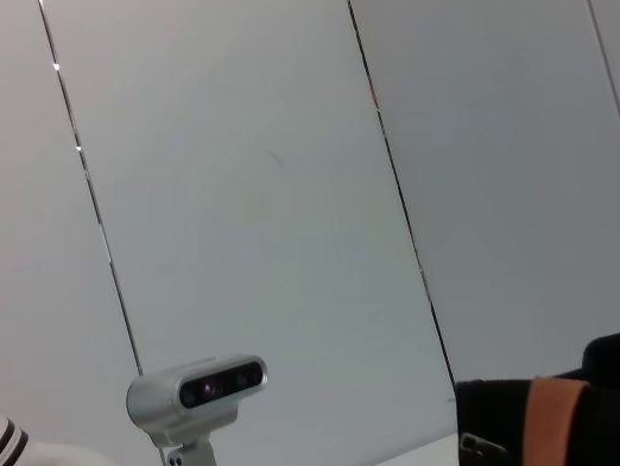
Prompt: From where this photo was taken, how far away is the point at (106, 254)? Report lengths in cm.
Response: 83.5cm

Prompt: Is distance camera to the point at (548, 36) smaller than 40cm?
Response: no

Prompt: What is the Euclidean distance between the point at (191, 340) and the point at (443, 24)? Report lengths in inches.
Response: 18.3in

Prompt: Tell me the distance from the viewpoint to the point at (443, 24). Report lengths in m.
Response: 0.812m

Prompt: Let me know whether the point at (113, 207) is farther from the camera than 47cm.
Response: yes

